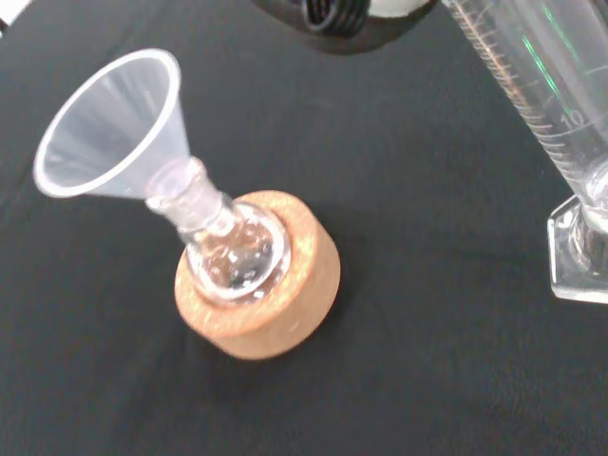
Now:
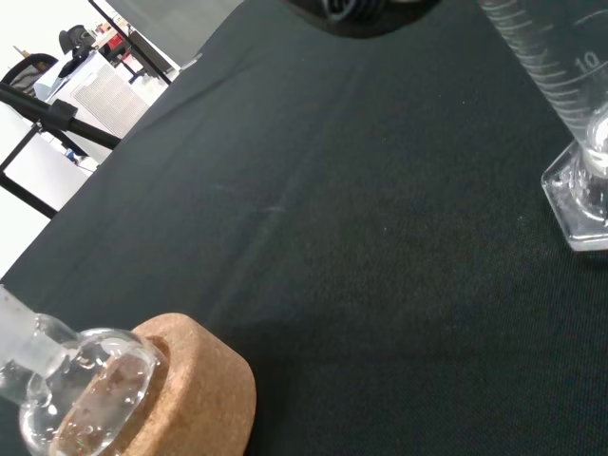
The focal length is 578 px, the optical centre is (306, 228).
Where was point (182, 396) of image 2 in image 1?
[313, 260]
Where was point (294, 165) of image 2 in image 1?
[338, 63]
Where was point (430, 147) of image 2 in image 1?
[473, 91]
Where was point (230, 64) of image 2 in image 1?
out of view
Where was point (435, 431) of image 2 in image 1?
[480, 301]
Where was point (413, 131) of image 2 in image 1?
[457, 69]
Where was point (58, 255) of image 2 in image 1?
[51, 76]
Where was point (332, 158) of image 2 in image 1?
[380, 69]
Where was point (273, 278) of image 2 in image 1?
[335, 169]
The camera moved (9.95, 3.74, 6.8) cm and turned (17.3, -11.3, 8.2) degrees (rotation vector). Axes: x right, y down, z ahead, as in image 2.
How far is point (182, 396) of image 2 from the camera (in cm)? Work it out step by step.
Same point in image 1: (313, 260)
Lens distortion: small
Without the rotation = (313, 260) rotated by (-17.3, 11.3, -8.2) degrees = (452, 437)
Disparity in x = 452 - 182 = 270 px
Pixels from centre = 452 - 306 = 146 px
Depth = (focal length * move right - pixels from centre * move ahead) / disparity = (578 * 9.95 - 146 * 6.8) / 270 = (5751.1 - 992.8) / 270 = 4758.3 / 270 = 17.6 cm
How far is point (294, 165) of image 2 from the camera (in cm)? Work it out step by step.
Same point in image 1: (338, 63)
Lens distortion: small
Without the rotation = (338, 63) rotated by (-17.3, 11.3, -8.2) degrees = (440, 229)
Disparity in x = 440 - 294 = 146 px
Pixels from centre = 440 - 306 = 134 px
Depth = (focal length * move right - pixels from centre * move ahead) / disparity = (578 * 9.95 - 134 * 6.8) / 146 = (5751.1 - 911.2) / 146 = 4839.9 / 146 = 33.1 cm
